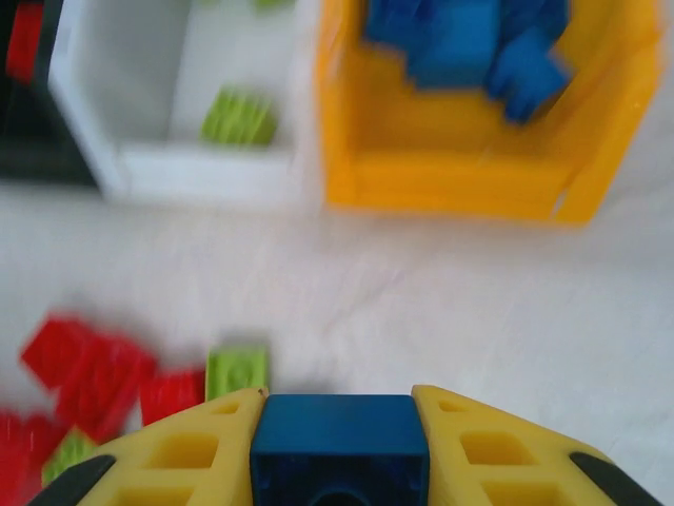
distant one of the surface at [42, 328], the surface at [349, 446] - the surface at [42, 328]
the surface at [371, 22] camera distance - 17.9 centimeters
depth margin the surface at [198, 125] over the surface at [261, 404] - 16.7 centimeters
